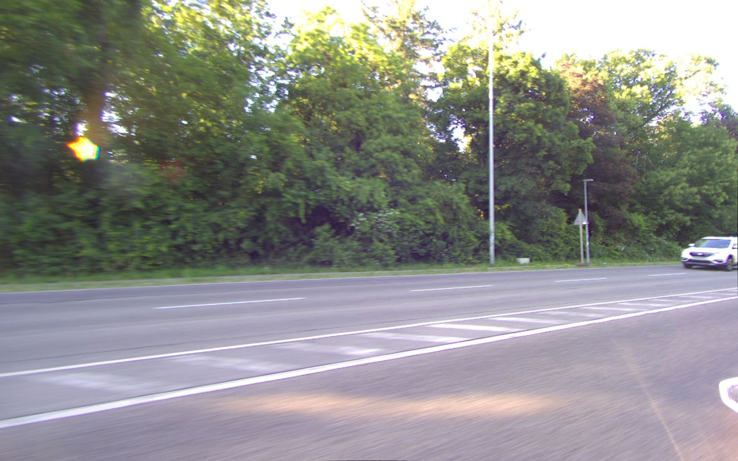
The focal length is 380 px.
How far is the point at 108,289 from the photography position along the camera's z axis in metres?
9.07

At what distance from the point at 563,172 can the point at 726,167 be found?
1949 centimetres

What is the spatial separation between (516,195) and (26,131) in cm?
2429

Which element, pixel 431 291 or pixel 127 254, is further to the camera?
pixel 127 254

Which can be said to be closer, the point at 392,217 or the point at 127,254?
the point at 127,254

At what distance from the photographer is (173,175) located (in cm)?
1579

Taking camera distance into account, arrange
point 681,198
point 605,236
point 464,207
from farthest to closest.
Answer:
point 681,198 > point 605,236 > point 464,207

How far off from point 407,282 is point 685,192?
31405 mm

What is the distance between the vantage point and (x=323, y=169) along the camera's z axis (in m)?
17.1

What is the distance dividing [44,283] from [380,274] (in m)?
9.62

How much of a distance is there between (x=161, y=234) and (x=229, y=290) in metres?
7.12

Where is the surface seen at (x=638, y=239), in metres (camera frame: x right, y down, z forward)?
(20.85, 0.45, 29.58)

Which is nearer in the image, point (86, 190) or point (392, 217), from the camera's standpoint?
point (86, 190)

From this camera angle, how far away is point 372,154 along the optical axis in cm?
2025

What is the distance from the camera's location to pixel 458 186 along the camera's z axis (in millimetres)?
23284

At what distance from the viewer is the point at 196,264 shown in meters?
15.3

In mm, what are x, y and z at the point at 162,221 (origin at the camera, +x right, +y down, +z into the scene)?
(-8258, -432, 14885)

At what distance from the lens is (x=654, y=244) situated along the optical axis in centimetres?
3018

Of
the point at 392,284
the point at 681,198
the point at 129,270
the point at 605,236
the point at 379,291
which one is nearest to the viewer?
the point at 379,291

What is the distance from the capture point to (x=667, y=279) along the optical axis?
12.9 meters

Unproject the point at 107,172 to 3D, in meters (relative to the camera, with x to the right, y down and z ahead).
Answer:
(-10.20, -2.25, 14.62)

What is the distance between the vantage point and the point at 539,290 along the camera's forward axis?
10.1 m

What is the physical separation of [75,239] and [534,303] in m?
14.9
